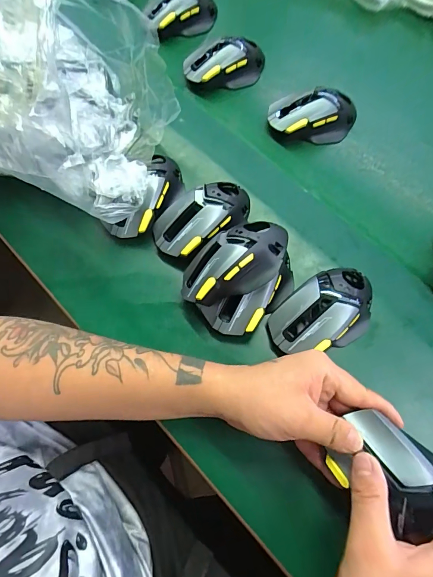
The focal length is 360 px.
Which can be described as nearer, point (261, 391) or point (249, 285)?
point (261, 391)

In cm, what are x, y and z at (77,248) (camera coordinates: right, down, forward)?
(-16.3, -4.6, 42.3)

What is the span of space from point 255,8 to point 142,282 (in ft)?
1.703

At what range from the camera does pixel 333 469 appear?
297 mm

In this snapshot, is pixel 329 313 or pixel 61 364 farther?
pixel 329 313

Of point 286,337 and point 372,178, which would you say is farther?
point 372,178

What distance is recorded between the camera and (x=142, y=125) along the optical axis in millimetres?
455

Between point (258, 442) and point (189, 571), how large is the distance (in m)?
0.192

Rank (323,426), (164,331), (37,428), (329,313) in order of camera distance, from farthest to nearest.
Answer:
(37,428) > (164,331) > (329,313) > (323,426)

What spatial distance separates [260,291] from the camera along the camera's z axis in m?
0.347

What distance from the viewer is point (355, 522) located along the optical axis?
0.824ft

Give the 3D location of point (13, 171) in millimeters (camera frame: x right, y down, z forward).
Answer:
(-208, -120, 371)

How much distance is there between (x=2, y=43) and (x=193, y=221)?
0.260m

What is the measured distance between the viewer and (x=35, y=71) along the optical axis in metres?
0.350

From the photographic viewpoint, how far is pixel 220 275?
0.337m

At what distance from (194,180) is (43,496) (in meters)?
0.352

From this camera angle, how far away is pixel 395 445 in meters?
0.279

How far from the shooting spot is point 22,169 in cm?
37.0

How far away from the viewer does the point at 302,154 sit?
0.457 metres

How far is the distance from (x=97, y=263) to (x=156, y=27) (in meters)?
0.354

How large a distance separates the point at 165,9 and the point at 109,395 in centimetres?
51.2

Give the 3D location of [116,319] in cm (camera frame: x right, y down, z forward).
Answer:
(-10.6, 3.3, 38.6)

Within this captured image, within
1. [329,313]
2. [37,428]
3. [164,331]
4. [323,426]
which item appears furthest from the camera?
[37,428]
